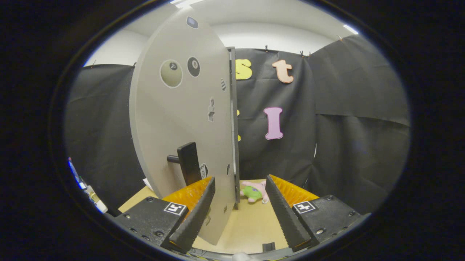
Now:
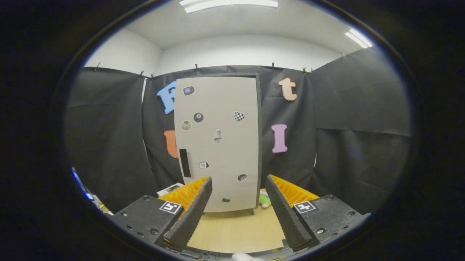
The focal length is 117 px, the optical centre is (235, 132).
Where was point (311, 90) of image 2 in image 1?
[309, 73]
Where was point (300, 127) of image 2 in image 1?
[298, 112]
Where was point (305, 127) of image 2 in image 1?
[303, 113]
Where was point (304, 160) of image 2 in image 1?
[302, 150]
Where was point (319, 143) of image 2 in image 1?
[320, 131]
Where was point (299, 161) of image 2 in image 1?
[296, 152]
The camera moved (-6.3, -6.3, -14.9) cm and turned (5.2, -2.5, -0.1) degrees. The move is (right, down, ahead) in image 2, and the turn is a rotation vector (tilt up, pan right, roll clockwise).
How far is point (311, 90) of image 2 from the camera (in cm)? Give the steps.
Match in image 1: (309, 73)
Lens distortion: too large to triangulate
Depth ≈ 96.2 cm
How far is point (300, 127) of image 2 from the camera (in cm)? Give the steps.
Match in image 1: (298, 112)
Lens distortion: too large to triangulate
Depth ≈ 111.3 cm
